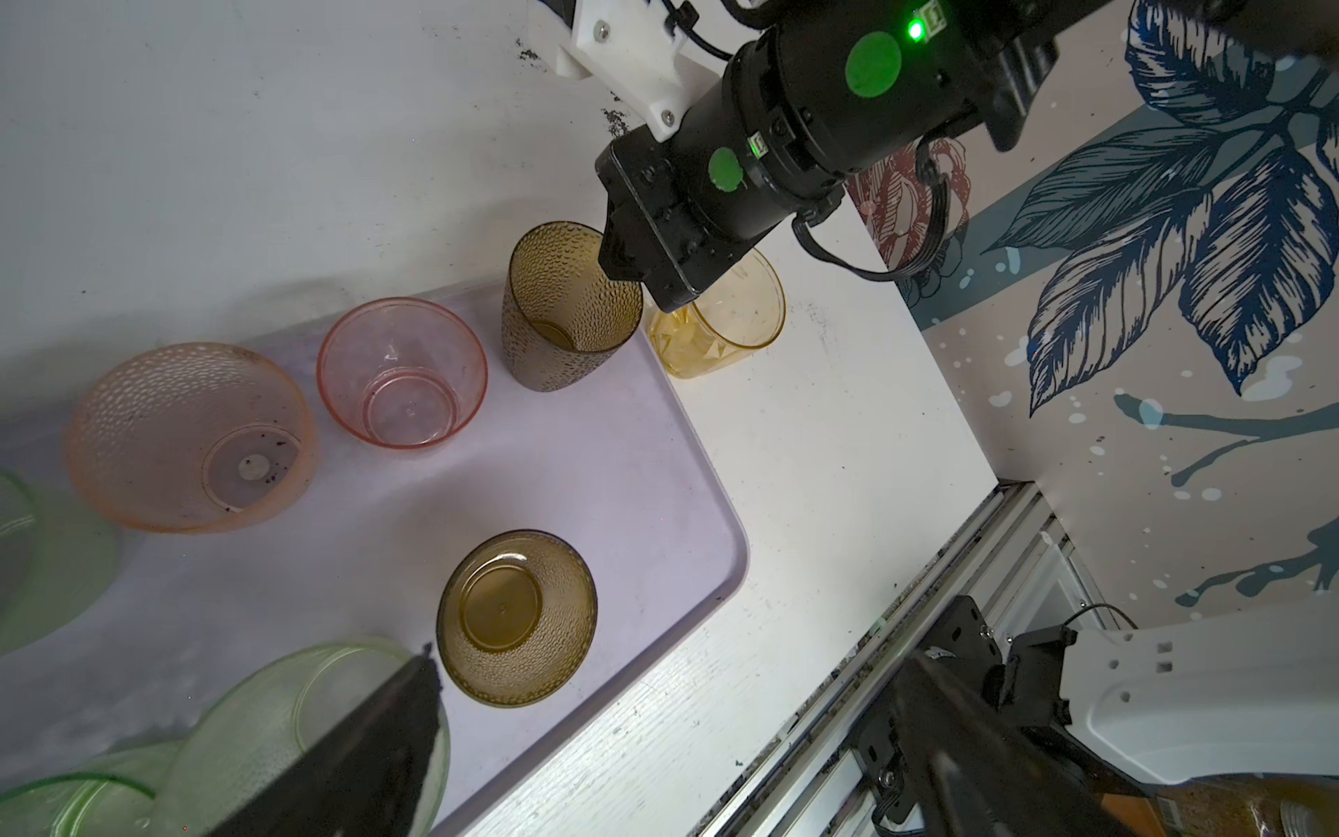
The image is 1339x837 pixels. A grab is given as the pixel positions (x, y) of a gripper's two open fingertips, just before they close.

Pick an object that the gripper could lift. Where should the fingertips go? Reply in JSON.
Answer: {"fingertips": [[474, 714], [547, 523]]}

